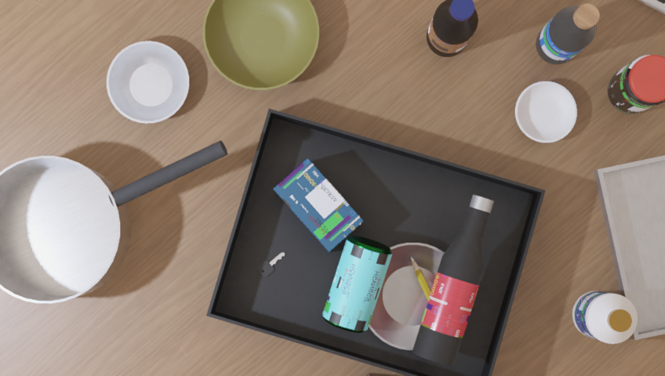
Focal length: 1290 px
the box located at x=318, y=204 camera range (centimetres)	178
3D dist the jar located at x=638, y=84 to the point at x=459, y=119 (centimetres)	27
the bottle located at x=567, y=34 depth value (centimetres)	170
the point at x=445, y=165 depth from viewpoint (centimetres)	181
